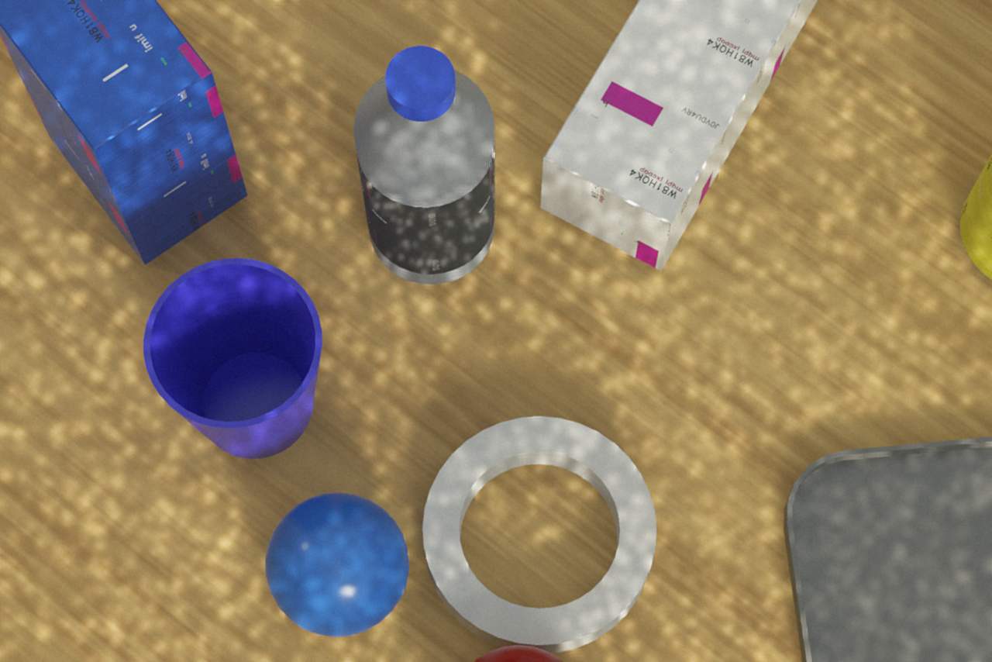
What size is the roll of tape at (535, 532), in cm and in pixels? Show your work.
True span ≈ 11.0 cm
Edges: (423, 519), (654, 547)
Apparent span = √((654 − 423)² + (547 − 519)²) = 233 px
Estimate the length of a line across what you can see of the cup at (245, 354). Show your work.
True span ≈ 9.0 cm
Edges: (167, 288), (312, 410)
Apparent span = √((312 − 167)² + (410 − 288)²) = 189 px
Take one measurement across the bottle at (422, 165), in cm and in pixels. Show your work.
True span ≈ 6.2 cm
Edges: (358, 165), (494, 165)
Apparent span = 494 − 358 = 136 px
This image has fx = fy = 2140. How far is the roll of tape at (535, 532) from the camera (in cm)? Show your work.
Distance = focal length × true span ÷ apparent span = 2140 × 11.0 ÷ 233 = 101.0 cm
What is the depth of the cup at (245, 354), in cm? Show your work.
Distance = focal length × true span ÷ apparent span = 2140 × 9.0 ÷ 189 = 101.9 cm
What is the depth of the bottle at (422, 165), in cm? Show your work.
Distance = focal length × true span ÷ apparent span = 2140 × 6.2 ÷ 136 = 97.6 cm
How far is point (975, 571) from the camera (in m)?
1.027
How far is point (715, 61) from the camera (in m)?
1.043
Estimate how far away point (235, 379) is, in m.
1.056
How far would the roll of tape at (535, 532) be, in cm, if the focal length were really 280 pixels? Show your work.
Distance = focal length × true span ÷ apparent span = 280 × 11.0 ÷ 233 = 13.2 cm
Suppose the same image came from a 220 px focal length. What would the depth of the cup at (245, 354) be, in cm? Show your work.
Distance = focal length × true span ÷ apparent span = 220 × 9.0 ÷ 189 = 10.5 cm
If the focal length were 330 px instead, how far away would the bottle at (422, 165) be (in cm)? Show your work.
Distance = focal length × true span ÷ apparent span = 330 × 6.2 ÷ 136 = 15.0 cm
